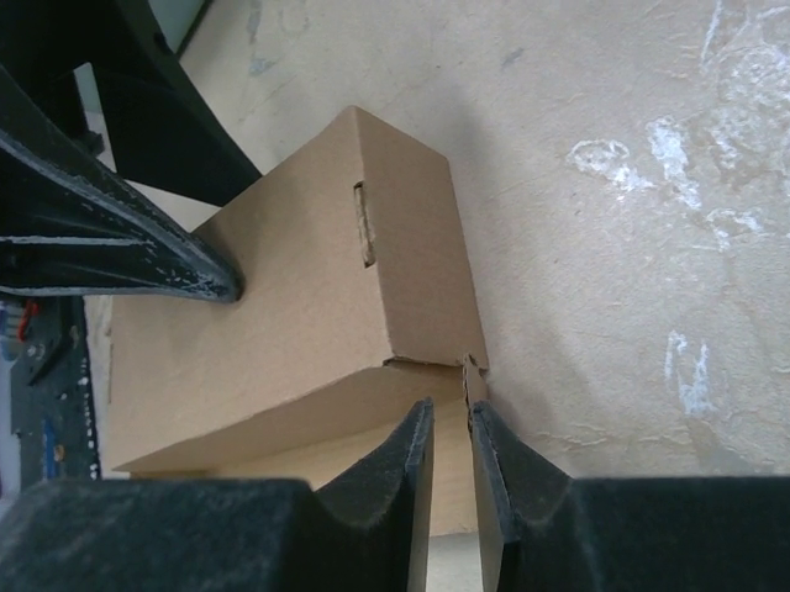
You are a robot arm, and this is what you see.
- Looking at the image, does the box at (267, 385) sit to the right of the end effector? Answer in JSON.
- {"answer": false}
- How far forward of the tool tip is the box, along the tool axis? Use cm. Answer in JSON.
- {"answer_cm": 2.2}
